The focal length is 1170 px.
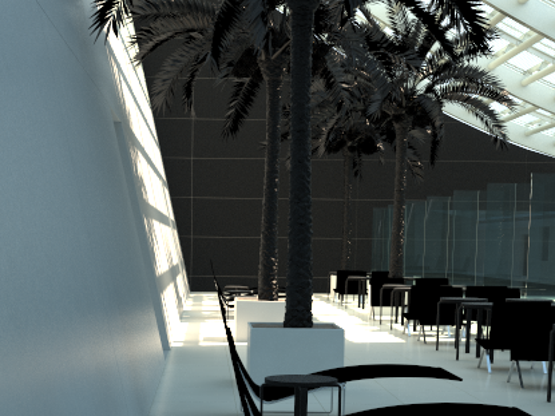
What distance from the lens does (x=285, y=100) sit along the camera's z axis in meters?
37.8

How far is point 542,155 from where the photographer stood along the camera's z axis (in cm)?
3819

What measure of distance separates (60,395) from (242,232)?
32.1m

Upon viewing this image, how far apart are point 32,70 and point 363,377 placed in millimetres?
3891

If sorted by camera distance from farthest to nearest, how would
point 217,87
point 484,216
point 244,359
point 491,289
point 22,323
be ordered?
point 217,87 > point 484,216 > point 491,289 > point 244,359 > point 22,323

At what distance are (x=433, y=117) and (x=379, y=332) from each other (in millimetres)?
5890

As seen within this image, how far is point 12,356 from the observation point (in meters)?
4.42

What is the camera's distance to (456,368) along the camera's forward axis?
14.8 m

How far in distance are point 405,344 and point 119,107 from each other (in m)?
5.71

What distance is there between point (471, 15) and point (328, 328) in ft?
11.7

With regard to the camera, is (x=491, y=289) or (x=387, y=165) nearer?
(x=491, y=289)

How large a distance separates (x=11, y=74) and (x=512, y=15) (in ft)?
66.7

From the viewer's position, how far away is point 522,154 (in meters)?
38.1

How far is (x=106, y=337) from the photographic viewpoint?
26.5ft

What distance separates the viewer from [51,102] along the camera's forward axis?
795cm

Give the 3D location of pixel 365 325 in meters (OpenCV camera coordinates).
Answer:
(1.70, 2.28, 22.56)

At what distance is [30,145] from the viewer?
636 centimetres

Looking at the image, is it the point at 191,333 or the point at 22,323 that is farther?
the point at 191,333

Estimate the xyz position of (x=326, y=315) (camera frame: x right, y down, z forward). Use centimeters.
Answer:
(109, 237, 2587)

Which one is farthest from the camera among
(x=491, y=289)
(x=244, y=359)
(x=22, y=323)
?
(x=491, y=289)

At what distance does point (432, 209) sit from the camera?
26.8 m

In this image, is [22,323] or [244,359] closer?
[22,323]

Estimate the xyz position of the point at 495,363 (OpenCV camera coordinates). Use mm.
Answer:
(2895, 2067, 15560)
